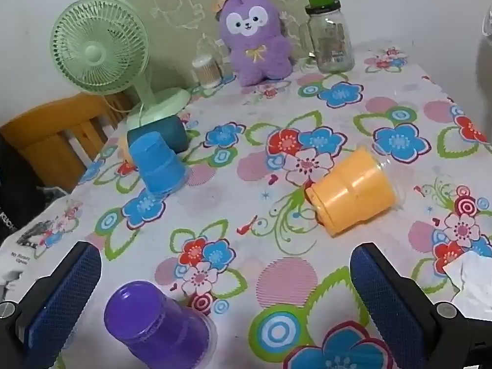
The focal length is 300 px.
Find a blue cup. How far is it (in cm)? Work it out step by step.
Location: (162, 174)
Endpoints: (144, 134), (173, 191)
Size in the image = √((173 - 144)² + (191 - 134)²) = 64 px
Physical size ≈ 9.2 cm
Distance = focal length × physical size / size in the image = 300 × 9.2 / 64 = 43.1 cm
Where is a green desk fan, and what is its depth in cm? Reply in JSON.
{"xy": [100, 39], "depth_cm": 52.4}
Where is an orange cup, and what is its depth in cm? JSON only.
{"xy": [356, 191], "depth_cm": 25.1}
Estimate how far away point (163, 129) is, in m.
0.506
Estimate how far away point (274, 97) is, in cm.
57.3
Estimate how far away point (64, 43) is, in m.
0.529
